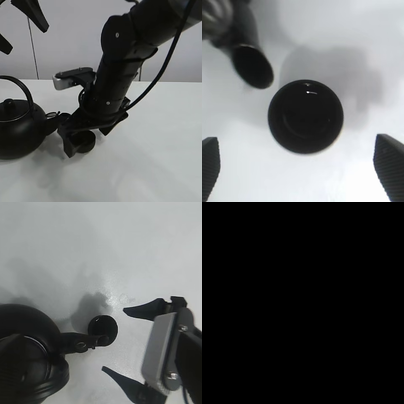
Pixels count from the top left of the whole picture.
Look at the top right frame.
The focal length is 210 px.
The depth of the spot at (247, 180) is 17 centimeters.
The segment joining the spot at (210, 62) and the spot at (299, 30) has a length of 8 centimeters.
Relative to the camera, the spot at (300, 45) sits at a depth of 17 centimeters.
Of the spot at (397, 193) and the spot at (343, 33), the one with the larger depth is the spot at (343, 33).
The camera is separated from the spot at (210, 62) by 18 centimeters.
